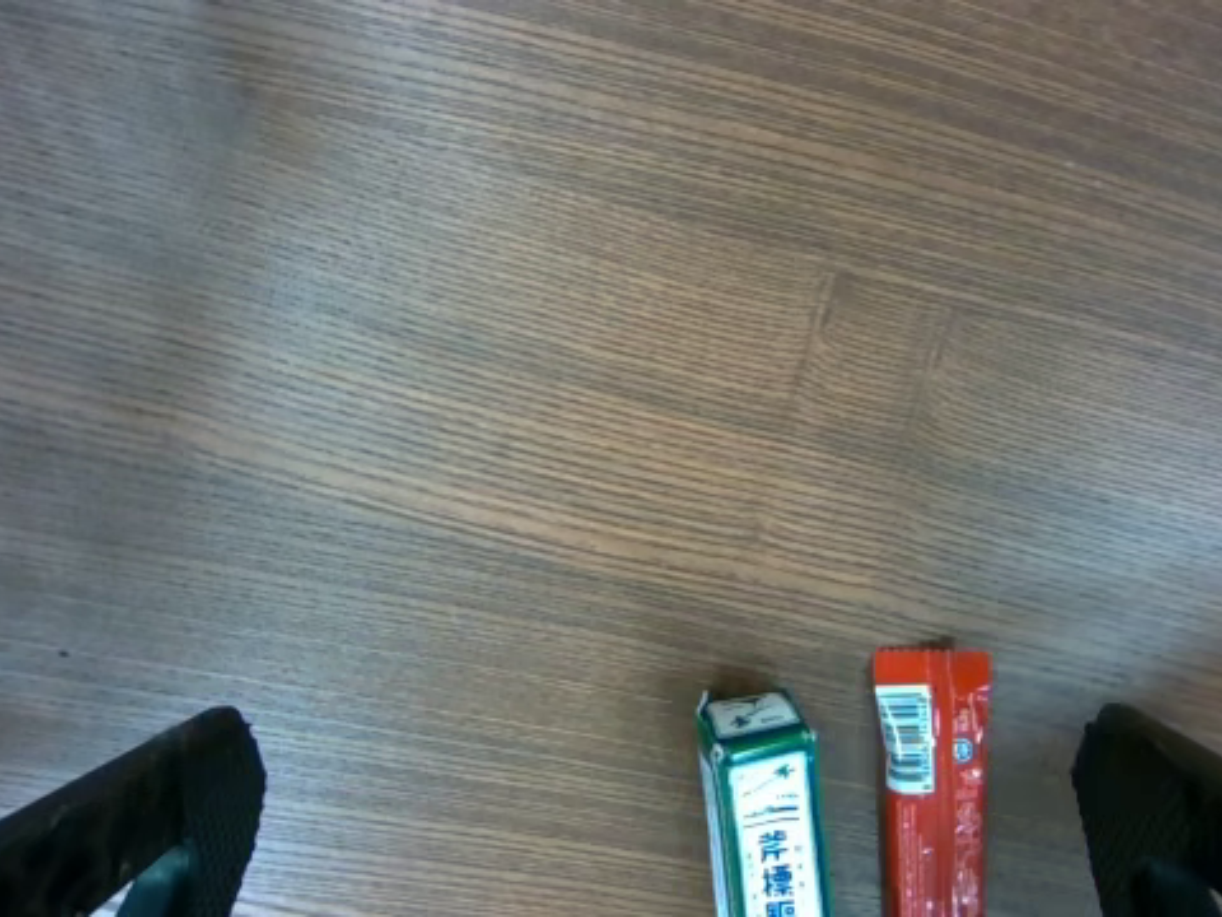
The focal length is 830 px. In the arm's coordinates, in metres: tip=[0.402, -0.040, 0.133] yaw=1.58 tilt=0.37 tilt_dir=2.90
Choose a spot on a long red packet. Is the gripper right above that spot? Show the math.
Long red packet: pixel (930, 678)
Going straight down, the gripper lands at: (621, 529)
Error right in the picture ≈ 0.093 m
Error up in the picture ≈ -0.046 m
Picture right, in the arm's axes = (cos(yaw), sin(yaw)) = (cos(1.58), sin(1.58)) = (-0.009, 1.000)
Picture up, in the arm's axes = (-sin(yaw), cos(yaw)) = (-1.000, -0.009)
Move = error right × picture right + error up × picture up = 0.093 × (-0.009, 1.000) + (-0.046) × (-1.000, -0.009) = (0.045, 0.093) m
New position = tip + move = (0.402, -0.040) + (0.045, 0.093) = (0.447, 0.053) m
Length of the move = √(0.045² + 0.093²) = 0.103 m
Lined up (within 0.02 m)? 0.103 ≥ 0.02, so no
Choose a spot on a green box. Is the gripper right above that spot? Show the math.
Green box: pixel (759, 747)
Going straight down, the gripper lands at: (621, 529)
Error right in the picture ≈ 0.036 m
Error up in the picture ≈ -0.055 m
Picture right, in the arm's axes = (cos(yaw), sin(yaw)) = (cos(1.58), sin(1.58)) = (-0.009, 1.000)
Picture up, in the arm's axes = (-sin(yaw), cos(yaw)) = (-1.000, -0.009)
Move = error right × picture right + error up × picture up = 0.036 × (-0.009, 1.000) + (-0.055) × (-1.000, -0.009) = (0.055, 0.036) m
New position = tip + move = (0.402, -0.040) + (0.055, 0.036) = (0.457, -0.004) m
Length of the move = √(0.055² + 0.036²) = 0.066 m
Lined up (within 0.02 m)? 0.066 ≥ 0.02, so no
